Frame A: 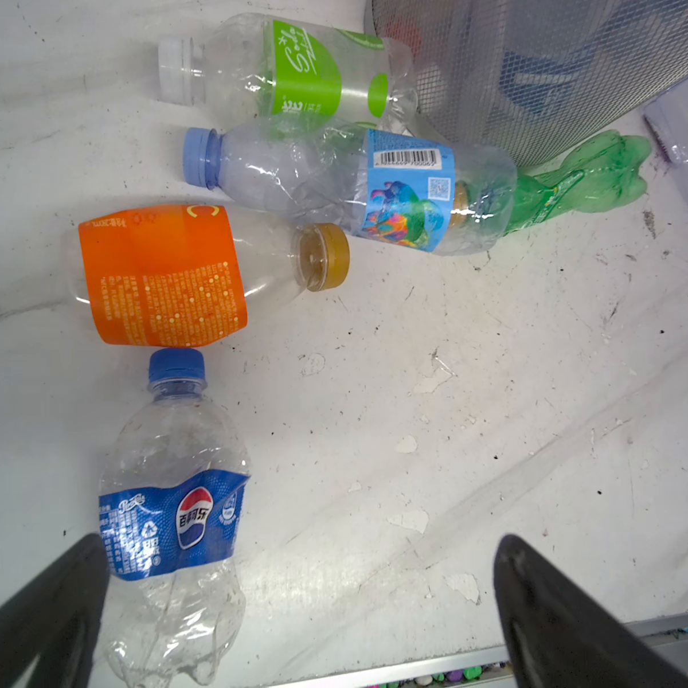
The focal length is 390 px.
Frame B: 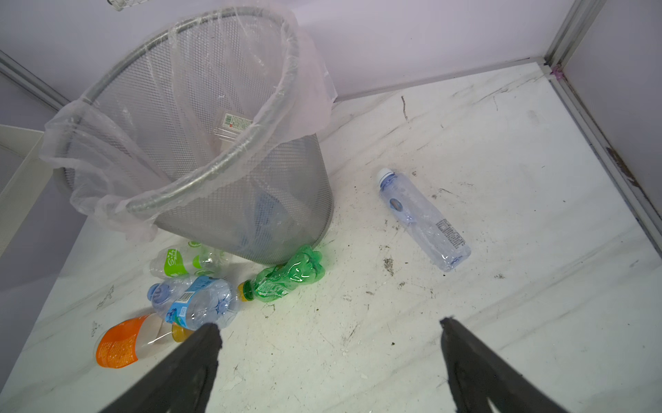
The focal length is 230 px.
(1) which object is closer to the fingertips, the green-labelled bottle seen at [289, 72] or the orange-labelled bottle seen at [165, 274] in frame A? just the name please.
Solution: orange-labelled bottle
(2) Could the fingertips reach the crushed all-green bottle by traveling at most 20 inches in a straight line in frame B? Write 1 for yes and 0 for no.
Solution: 1
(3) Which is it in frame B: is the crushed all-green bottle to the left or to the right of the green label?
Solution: right
